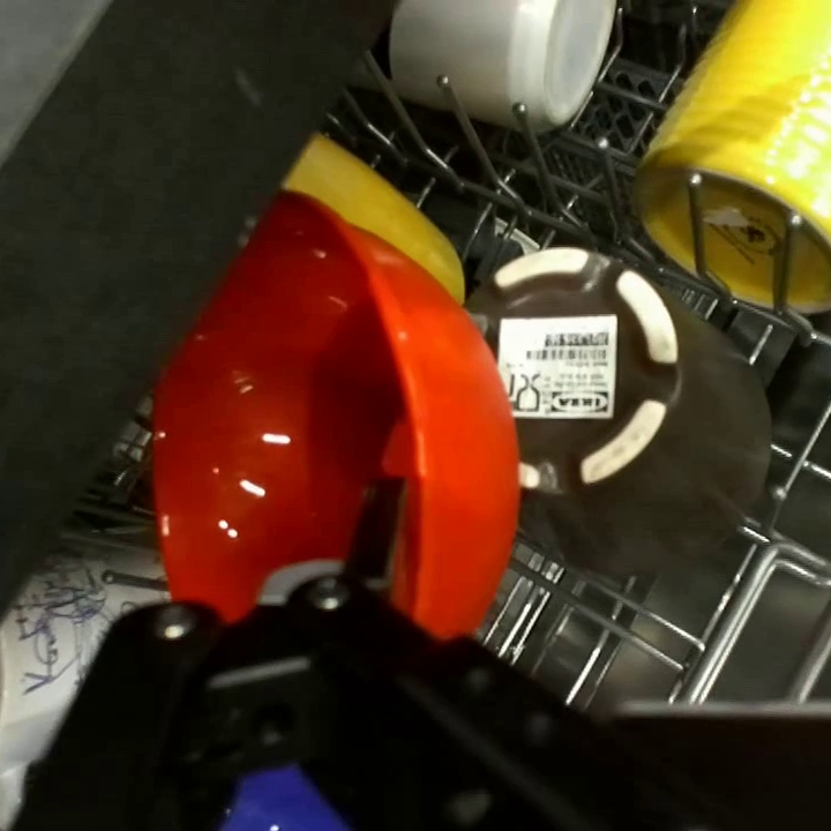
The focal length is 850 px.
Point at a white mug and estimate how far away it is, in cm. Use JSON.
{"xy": [514, 50], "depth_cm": 30.7}
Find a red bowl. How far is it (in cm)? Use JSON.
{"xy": [334, 356], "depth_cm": 24.7}
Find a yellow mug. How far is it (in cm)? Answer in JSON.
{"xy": [816, 125], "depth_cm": 24.4}
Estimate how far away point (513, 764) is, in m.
0.08
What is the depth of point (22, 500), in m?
0.11
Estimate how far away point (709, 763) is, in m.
0.09
